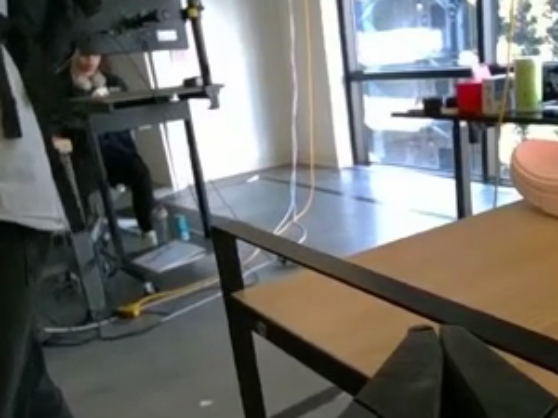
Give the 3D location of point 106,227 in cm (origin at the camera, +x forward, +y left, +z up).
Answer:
(315.1, 82.6, -10.0)

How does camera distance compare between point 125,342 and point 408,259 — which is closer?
point 408,259

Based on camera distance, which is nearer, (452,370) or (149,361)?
(452,370)

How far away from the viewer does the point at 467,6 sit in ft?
11.650

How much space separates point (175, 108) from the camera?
10.025 feet

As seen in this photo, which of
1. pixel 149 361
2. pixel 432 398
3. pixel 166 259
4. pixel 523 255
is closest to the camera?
pixel 432 398

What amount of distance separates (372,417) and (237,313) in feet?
0.666

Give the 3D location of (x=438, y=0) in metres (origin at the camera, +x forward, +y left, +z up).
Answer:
(3.690, -0.988, 1.286)

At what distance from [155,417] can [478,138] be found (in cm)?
184.6

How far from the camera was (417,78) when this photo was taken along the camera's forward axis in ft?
12.816

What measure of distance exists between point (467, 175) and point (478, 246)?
2692 millimetres

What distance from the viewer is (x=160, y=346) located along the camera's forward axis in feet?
7.537

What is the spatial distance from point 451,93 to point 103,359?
1.754 meters

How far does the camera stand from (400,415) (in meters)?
0.067

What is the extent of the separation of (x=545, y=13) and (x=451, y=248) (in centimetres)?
349.0

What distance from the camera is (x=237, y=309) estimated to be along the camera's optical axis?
0.876ft

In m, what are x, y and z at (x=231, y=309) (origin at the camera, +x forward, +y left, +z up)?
(0.272, 0.020, -0.045)

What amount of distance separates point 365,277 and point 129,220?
345.5 cm

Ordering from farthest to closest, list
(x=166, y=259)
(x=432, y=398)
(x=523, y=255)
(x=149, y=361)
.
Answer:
(x=166, y=259) → (x=149, y=361) → (x=523, y=255) → (x=432, y=398)

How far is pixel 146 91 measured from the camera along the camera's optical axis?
2953 mm

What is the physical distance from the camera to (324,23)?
171.41 inches

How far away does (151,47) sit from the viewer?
2.886 meters

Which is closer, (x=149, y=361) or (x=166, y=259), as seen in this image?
(x=149, y=361)
